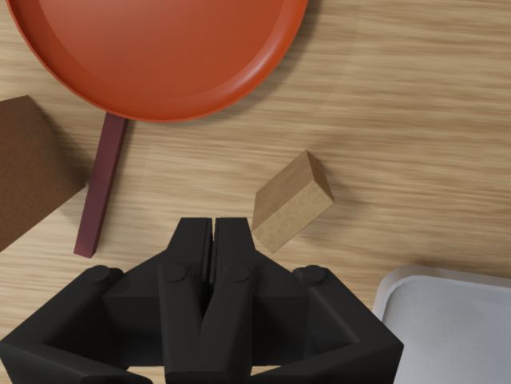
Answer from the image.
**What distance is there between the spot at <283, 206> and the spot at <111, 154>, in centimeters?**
15.6 centimetres

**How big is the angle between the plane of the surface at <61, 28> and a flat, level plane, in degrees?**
0°

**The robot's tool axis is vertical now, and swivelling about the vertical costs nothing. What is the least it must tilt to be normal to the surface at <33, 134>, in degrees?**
90°

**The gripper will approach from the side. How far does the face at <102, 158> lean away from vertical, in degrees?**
90°

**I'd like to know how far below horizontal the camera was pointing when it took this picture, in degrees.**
72°

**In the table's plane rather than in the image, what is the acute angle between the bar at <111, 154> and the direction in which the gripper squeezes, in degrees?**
72°

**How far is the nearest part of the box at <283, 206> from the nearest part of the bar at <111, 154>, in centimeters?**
11.5 centimetres

